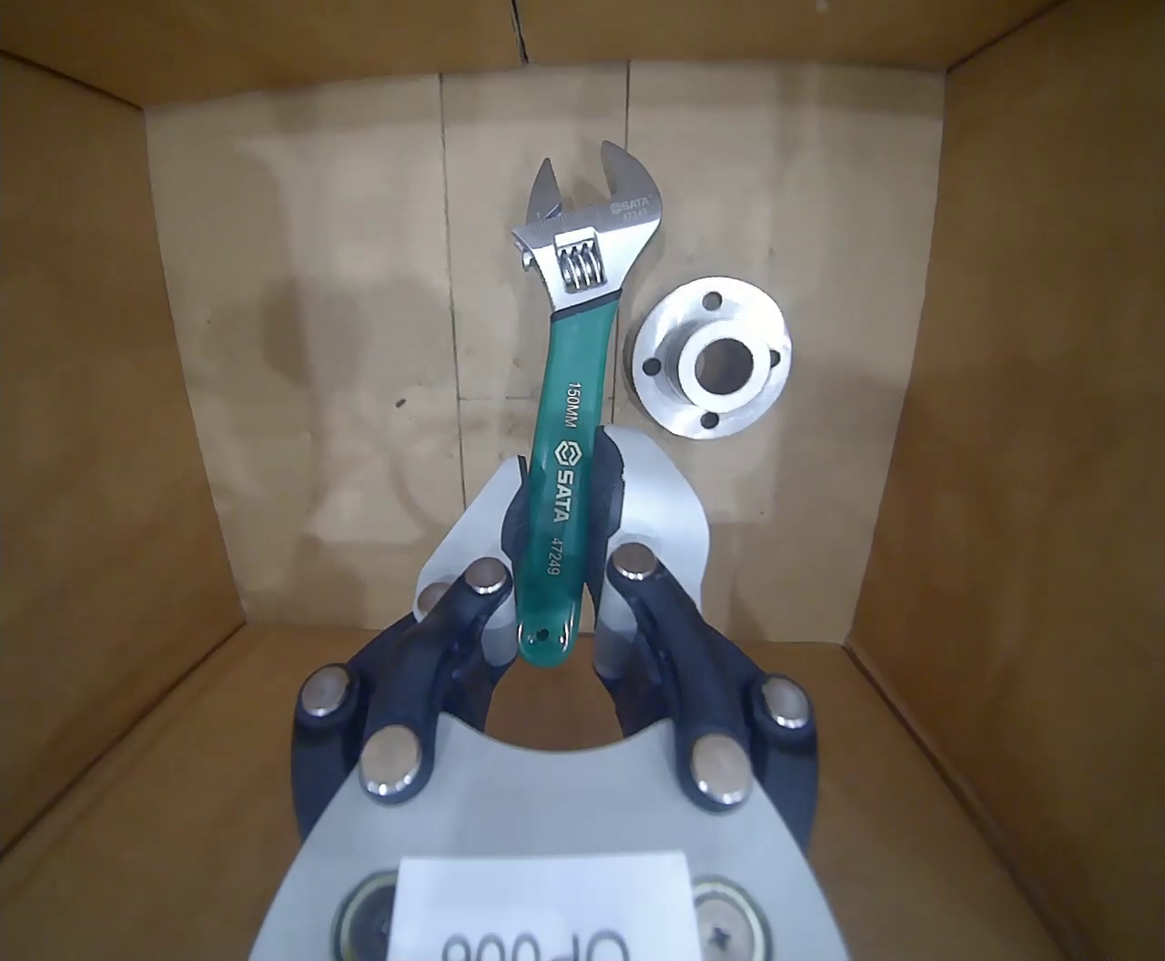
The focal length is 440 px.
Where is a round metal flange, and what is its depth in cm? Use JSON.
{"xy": [714, 348], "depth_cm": 14.6}
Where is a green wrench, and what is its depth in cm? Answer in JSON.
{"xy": [584, 255], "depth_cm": 11.8}
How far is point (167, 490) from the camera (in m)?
0.165
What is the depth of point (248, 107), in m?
0.144
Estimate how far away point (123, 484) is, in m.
0.147
